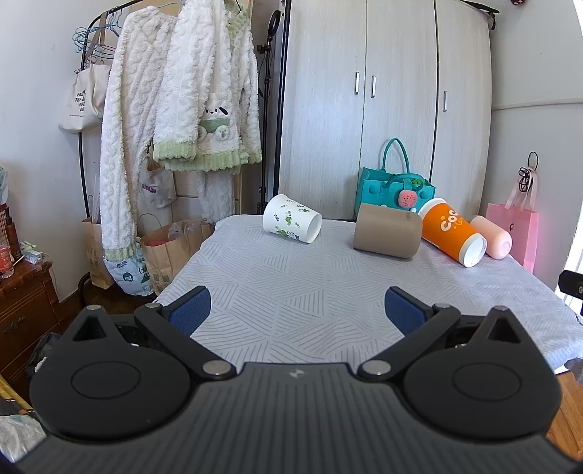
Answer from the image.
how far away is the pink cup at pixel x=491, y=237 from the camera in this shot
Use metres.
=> 0.43 m.
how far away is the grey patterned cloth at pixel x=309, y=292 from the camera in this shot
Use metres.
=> 0.31 m.
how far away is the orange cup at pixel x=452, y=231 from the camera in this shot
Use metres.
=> 0.41 m.
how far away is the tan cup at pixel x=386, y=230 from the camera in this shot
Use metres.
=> 0.40 m.
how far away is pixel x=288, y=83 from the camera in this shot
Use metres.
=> 1.00 m.
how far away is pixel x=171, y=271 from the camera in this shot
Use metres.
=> 0.99 m.
